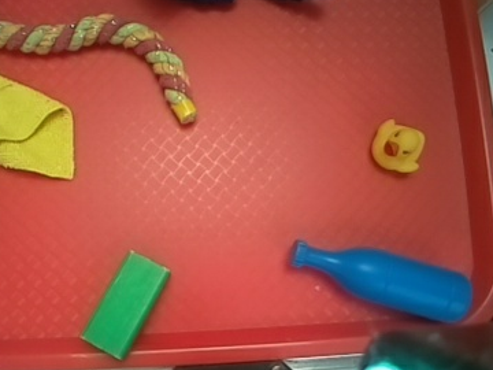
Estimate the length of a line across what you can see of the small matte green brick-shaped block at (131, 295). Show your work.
Real span ~ 6.1 cm
Edges: (102, 349), (151, 259)
Span in pixels = sqrt((151 - 102)**2 + (349 - 259)**2) = 102 px
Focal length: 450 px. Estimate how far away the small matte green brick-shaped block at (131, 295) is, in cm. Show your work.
Depth = focal length * real span / span in pixels = 450 * 6.1 / 102 = 26.9 cm
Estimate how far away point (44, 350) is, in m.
0.282
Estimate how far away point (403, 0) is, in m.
0.318
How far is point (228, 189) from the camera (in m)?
0.306
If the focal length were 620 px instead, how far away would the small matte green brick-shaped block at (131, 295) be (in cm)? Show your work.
Depth = focal length * real span / span in pixels = 620 * 6.1 / 102 = 37.1 cm
